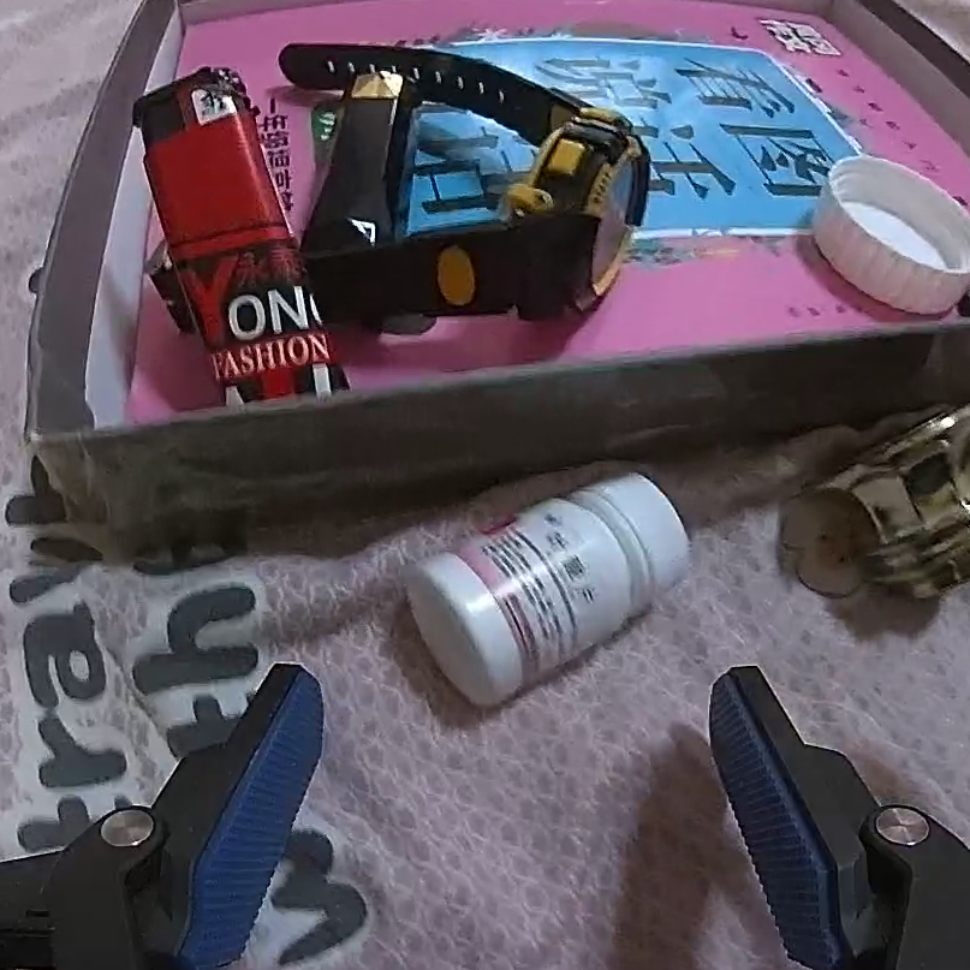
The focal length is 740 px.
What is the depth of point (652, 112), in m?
0.214
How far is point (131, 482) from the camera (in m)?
0.113
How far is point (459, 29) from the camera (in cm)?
23.5
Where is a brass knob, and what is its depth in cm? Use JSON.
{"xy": [897, 522], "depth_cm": 14.3}
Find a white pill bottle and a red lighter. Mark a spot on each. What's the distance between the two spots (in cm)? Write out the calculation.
White pill bottle: at (548, 582), depth ≈ 12.1 cm
Red lighter: at (230, 227), depth ≈ 12.1 cm
Offset in the image plane ≈ 8.5 cm
Depth offset = 12.1 - 12.1 = 0.0 cm
Distance = sqrt(offset in the image plane^2 + depth offset^2) = sqrt(8.5^2 + 0.0^2) = 8.5 cm
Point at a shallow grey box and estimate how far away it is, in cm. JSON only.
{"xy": [536, 432], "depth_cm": 13.1}
